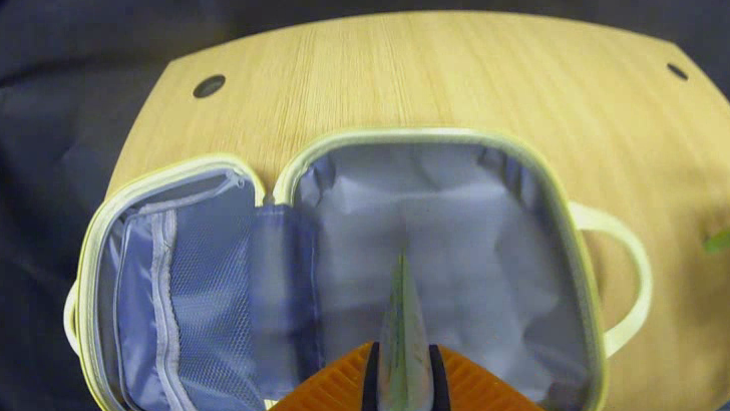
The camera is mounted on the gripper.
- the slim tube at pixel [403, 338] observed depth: 5 in
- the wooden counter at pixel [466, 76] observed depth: 16 in
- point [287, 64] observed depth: 18 in
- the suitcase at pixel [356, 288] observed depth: 11 in
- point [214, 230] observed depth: 11 in
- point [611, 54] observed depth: 16 in
